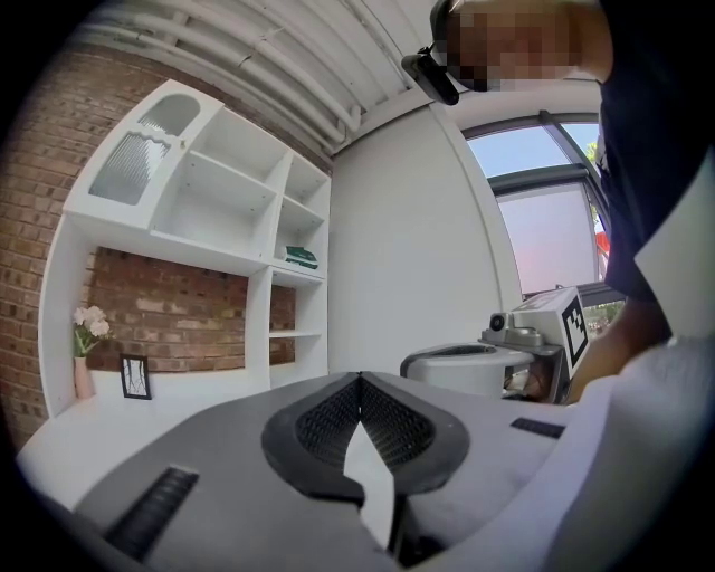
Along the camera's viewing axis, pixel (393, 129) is 47 inches out.
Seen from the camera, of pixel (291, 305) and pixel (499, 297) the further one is pixel (291, 305).
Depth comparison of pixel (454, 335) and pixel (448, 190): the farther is pixel (448, 190).
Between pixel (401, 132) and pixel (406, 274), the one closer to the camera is pixel (406, 274).
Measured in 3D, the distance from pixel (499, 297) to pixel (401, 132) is 59 inches.
